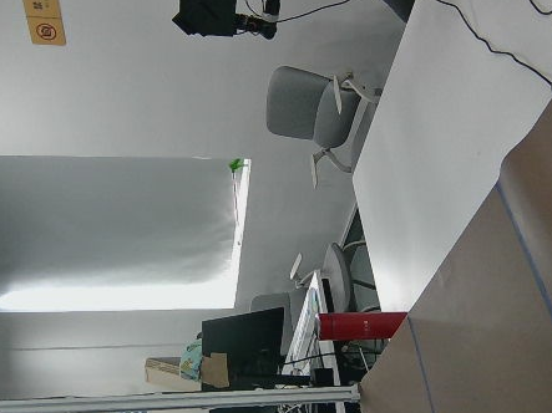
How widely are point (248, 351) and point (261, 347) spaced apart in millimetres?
51

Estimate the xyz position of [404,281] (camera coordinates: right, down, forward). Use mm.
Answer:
(316, 186, 1415)

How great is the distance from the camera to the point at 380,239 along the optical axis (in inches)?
62.21

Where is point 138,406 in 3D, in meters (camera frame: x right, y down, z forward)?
(-0.321, 0.469, 1.332)

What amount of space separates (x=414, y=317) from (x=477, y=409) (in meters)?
0.259

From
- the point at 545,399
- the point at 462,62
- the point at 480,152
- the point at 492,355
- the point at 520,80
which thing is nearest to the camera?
the point at 545,399

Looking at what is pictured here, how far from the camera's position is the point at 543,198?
70.8 cm

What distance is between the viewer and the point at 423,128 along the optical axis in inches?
52.06

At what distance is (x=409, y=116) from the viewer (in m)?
1.397

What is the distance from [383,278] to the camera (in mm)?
1564

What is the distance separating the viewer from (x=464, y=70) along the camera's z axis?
1.135 metres

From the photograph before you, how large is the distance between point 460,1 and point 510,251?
23.66 inches

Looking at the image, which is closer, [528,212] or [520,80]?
[528,212]

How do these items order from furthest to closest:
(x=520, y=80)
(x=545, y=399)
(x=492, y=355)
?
1. (x=520, y=80)
2. (x=492, y=355)
3. (x=545, y=399)

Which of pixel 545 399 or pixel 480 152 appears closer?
pixel 545 399

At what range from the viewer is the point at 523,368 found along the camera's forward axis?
2.441ft

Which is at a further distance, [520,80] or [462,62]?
[462,62]

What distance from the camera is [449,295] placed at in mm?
958

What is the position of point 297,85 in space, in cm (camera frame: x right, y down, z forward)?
(9.7, -55.8, 267.6)

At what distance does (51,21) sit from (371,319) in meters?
2.154

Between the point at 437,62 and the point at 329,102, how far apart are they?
56.93 inches

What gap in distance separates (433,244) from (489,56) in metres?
0.414

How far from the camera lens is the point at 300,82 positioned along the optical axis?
2668mm
